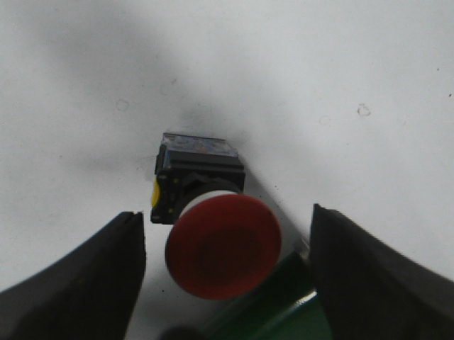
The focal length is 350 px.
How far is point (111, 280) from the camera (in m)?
0.085
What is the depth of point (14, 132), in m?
0.153
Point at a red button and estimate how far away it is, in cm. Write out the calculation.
Position in the image: (223, 247)
Edges: (174, 279), (273, 214)
Size in pixels = √((273 − 174)² + (279 − 214)²) = 118 px
Physical size ≈ 3.7 cm
Depth = focal length × physical size ÷ size in pixels = 350 × 3.7 ÷ 118 = 11.0 cm
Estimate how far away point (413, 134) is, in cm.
20.9
